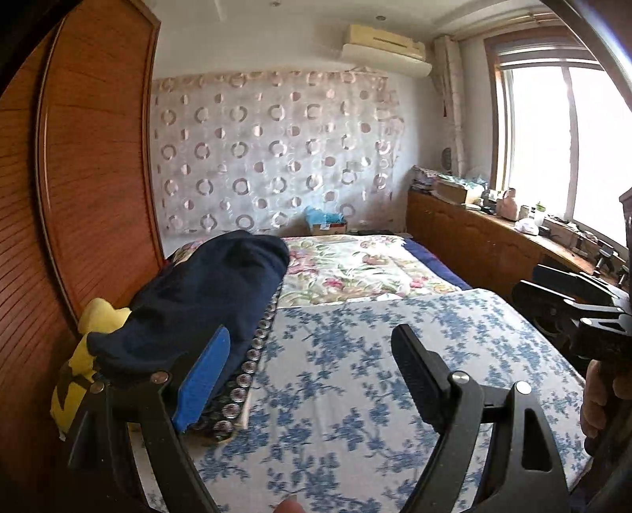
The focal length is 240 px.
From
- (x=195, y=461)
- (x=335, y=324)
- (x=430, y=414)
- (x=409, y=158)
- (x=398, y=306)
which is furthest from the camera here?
(x=409, y=158)

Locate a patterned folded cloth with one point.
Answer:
(252, 356)

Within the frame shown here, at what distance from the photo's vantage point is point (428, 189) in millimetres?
1867

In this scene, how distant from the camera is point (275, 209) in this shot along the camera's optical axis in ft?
6.388

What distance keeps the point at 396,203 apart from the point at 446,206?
1.786 feet

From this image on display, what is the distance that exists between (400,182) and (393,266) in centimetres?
124.9

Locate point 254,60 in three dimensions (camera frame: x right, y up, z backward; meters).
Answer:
(-0.463, 1.553, -1.424)

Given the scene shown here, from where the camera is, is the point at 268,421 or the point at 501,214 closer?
the point at 268,421

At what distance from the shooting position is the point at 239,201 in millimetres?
1850

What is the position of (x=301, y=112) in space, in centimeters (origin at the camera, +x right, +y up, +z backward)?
(-10.7, 113.1, -168.1)

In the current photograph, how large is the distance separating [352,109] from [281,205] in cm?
100.6

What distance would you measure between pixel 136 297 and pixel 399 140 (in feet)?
7.174

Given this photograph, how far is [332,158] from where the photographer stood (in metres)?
1.880

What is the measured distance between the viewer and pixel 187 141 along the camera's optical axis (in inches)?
61.75

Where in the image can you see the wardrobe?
(78, 158)

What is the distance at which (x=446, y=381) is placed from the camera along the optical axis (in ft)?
0.226

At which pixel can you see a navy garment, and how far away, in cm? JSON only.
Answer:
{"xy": [209, 292], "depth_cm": 30.5}

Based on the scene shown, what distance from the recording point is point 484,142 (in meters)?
1.502

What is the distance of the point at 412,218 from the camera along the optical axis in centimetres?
209.6

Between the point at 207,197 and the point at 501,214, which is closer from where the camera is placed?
the point at 501,214

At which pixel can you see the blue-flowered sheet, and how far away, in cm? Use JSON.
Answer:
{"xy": [356, 375], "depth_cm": 26.9}
